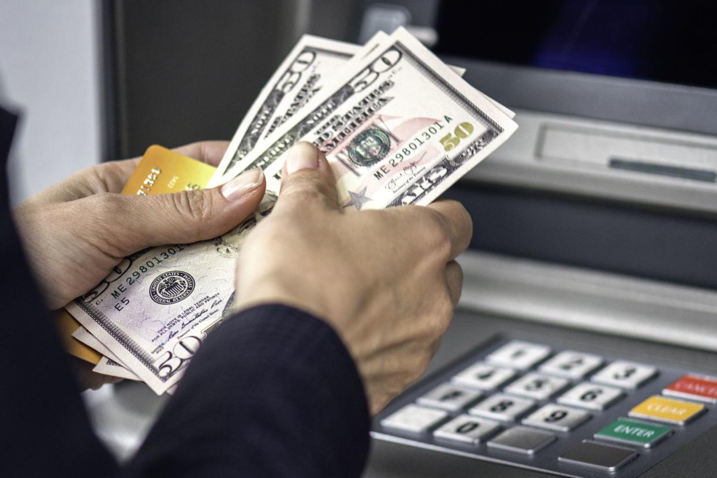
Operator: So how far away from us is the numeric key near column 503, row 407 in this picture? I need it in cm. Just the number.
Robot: 39.2
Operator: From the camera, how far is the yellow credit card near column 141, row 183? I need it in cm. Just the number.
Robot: 41.6
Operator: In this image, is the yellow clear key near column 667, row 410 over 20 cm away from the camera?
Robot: Yes
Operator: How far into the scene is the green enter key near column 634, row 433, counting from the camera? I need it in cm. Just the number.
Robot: 36.8
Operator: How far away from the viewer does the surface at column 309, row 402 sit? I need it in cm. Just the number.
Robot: 27.8
